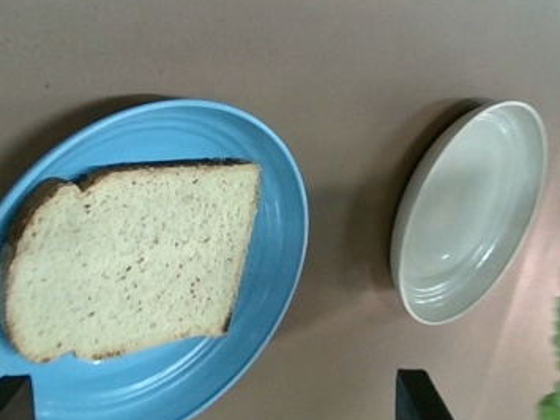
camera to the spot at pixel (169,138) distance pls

307 millimetres

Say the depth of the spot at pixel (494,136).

520 millimetres

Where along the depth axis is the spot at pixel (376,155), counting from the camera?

438 millimetres

